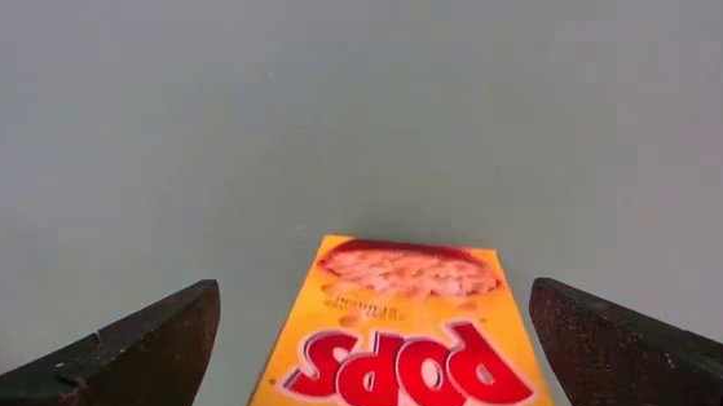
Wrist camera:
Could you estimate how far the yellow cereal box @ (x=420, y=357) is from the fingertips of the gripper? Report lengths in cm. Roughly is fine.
approx 2 cm

